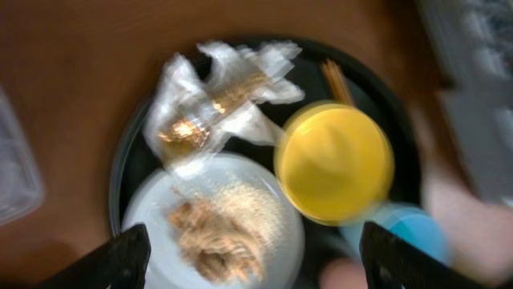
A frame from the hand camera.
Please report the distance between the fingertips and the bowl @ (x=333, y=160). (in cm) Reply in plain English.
Right now, the bowl @ (x=333, y=160) is 23.8 cm from the gripper tips.
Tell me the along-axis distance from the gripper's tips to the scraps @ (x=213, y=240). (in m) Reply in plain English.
Looking down the gripper's axis, the fingertips are behind the scraps @ (x=213, y=240) by 0.134 m.
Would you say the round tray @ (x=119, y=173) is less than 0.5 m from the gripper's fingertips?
Yes.
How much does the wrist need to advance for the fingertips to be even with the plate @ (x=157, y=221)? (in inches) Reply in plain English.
Counting only the direction the gripper points, the plate @ (x=157, y=221) is ahead of the jaw tips by 5.6 in.
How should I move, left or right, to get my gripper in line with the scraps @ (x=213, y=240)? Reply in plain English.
To center on the scraps @ (x=213, y=240), the arm must translate left.
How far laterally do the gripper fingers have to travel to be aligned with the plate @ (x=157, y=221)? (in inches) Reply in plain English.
Centering the tool tip on the plate @ (x=157, y=221) calls for a sideways translation of 4.2 in to the left.
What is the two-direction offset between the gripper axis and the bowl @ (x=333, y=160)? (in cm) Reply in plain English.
The alignment correction needed for the bowl @ (x=333, y=160) in the end effector's frame is 9.1 cm to the right and 8.3 cm down.
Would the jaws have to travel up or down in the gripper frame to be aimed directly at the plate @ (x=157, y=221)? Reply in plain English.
For pointing at the plate @ (x=157, y=221), the required vertical shift in the gripper frame is down.
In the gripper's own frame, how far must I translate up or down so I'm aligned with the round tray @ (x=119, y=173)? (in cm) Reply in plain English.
In the tool frame, the vertical correction needed to align with the round tray @ (x=119, y=173) is 7.2 cm down.
